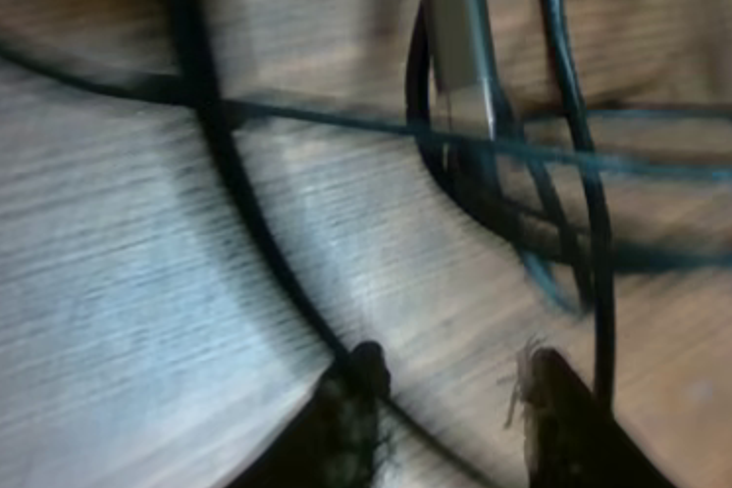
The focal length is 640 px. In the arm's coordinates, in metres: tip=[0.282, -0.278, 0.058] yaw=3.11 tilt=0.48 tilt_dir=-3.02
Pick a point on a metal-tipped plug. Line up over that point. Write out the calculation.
Metal-tipped plug: at (458, 24)
Going straight down, the gripper lands at: (327, 196)
Gap right in the picture ≈ 0.029 m
Gap up in the picture ≈ 0.040 m
Picture right, in the arm's axes = (cos(yaw), sin(yaw)) = (cos(3.11), sin(3.11)) = (-1.000, 0.032)
Picture up, in the arm's axes = (-sin(yaw), cos(yaw)) = (-0.032, -1.000)
Move = gap right * picture right + gap up * picture up = 0.029 * (-1.000, 0.032) + 0.040 * (-0.032, -1.000) = (-0.030, -0.039) m
Target = tip + move = (0.282, -0.278) + (-0.030, -0.039) = (0.252, -0.317) m
Distance to move = sqrt((-0.030)^2 + (-0.039)^2) = 0.049 m
Lined up already (within 0.02 m)? 0.049 >= 0.02, so no
